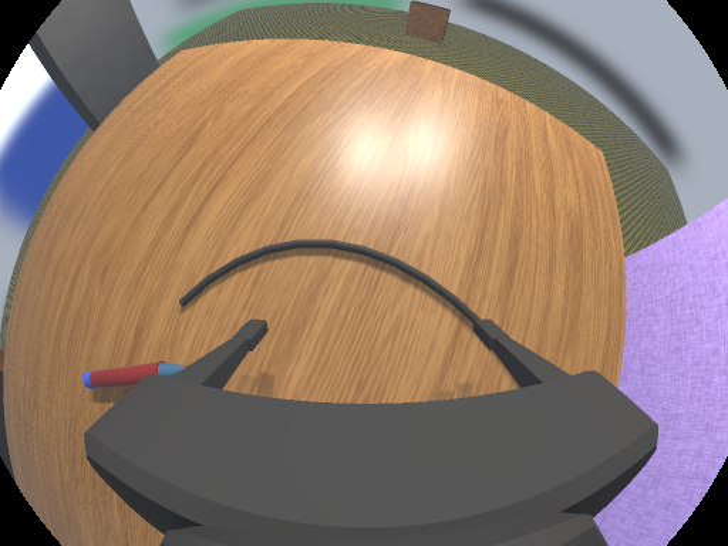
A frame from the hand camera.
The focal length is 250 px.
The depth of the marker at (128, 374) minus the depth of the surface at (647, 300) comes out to -16.7cm.
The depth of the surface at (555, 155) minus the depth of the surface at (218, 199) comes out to 3.7cm.
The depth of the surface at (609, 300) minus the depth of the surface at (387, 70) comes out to -7.6cm.
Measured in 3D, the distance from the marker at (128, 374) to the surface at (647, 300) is 76.4cm.
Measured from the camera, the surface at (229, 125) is 19.8cm away.
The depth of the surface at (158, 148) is 19.1cm.
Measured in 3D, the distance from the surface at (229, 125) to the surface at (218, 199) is 9.5cm.
